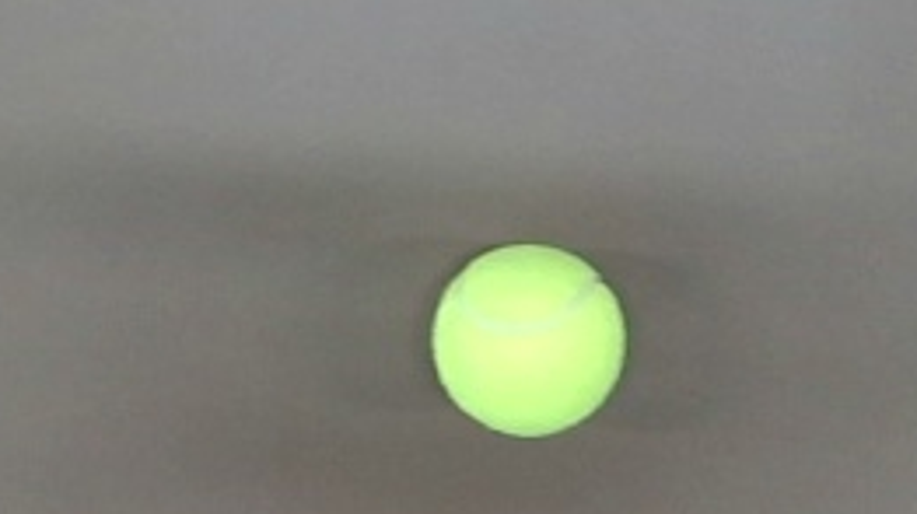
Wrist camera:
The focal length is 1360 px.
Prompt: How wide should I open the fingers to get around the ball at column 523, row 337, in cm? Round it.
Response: Looks like 6 cm.

